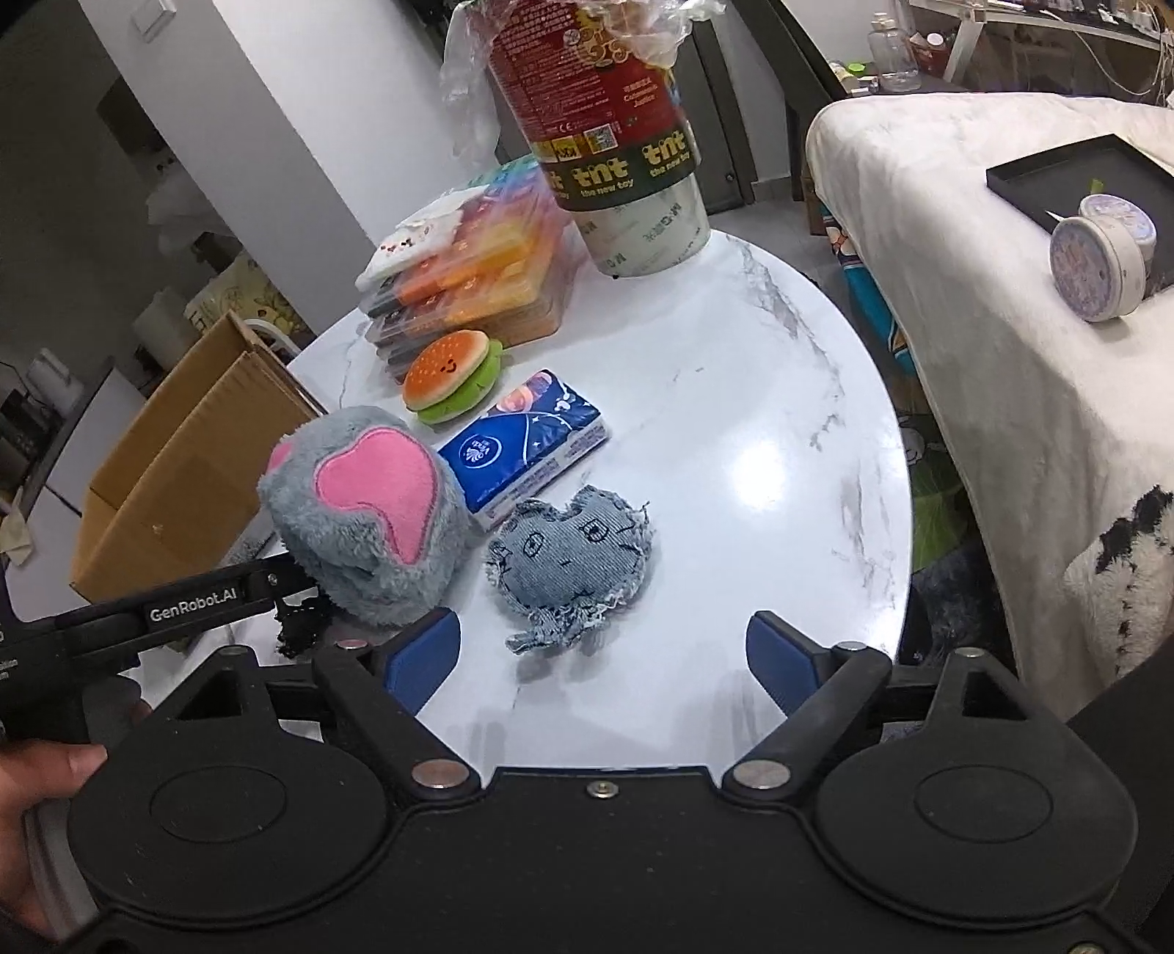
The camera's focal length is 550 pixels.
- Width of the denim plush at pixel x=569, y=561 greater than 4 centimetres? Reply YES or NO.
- YES
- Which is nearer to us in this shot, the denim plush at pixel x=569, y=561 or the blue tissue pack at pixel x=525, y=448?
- The denim plush
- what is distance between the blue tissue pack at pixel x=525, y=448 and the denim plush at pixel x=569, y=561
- Around 6.4 centimetres
